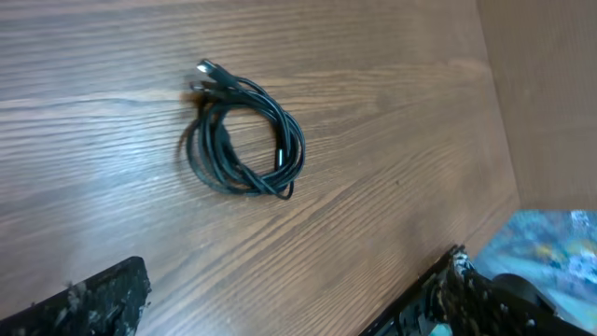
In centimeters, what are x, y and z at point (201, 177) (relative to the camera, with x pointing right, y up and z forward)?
(-10.0, -1.0, 31.2)

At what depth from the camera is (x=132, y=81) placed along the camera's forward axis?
28.0cm

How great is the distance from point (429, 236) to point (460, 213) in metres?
0.133

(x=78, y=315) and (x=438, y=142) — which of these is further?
(x=438, y=142)

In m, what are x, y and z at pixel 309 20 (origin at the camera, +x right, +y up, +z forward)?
(0.014, 0.209, 0.426)

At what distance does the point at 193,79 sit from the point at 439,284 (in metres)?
0.477

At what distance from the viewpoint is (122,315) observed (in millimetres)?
83

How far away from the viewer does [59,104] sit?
24.5 centimetres

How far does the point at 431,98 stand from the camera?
2.011 ft

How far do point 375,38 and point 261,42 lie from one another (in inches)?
9.38

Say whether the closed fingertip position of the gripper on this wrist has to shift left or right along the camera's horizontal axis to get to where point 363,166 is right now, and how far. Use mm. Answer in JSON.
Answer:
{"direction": "right", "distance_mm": 98}

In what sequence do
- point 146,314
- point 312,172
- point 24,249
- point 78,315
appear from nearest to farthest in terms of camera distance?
point 78,315 < point 24,249 < point 146,314 < point 312,172

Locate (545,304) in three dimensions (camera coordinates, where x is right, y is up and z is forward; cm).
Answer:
(31.6, -17.5, 38.6)

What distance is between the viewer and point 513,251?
936 millimetres

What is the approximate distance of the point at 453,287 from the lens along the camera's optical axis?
0.090m

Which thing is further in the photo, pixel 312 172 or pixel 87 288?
pixel 312 172

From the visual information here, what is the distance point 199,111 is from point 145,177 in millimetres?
87

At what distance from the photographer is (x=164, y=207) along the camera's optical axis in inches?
11.29

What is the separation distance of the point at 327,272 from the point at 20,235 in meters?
0.316

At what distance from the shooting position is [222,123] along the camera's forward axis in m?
0.316

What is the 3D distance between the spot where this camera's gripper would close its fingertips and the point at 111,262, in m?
0.232

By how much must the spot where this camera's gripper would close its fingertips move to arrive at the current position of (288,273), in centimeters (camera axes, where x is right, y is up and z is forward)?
(-1.2, -9.2, 26.9)

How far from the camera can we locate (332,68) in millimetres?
445

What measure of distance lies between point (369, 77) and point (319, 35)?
0.114 meters

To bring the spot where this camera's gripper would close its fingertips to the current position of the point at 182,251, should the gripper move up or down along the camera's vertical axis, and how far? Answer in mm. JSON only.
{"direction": "down", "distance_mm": 47}

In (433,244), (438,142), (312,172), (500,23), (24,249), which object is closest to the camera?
(24,249)

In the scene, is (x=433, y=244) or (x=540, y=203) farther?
(x=540, y=203)
